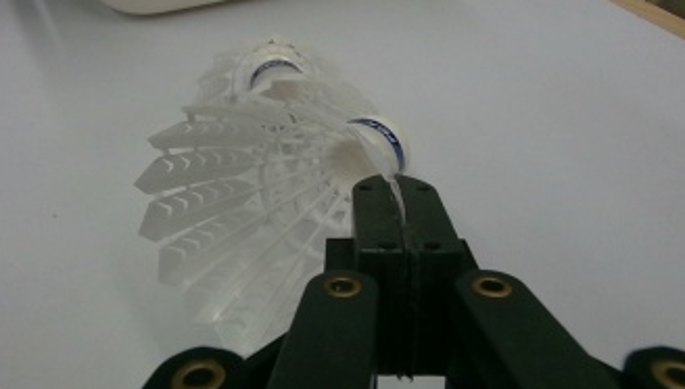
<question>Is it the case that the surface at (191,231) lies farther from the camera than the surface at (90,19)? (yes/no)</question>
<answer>No.</answer>
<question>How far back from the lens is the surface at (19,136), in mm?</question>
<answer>201 millimeters.</answer>
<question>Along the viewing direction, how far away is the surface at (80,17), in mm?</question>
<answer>269 millimeters.</answer>
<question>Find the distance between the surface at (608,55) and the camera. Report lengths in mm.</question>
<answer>300 millimeters.</answer>
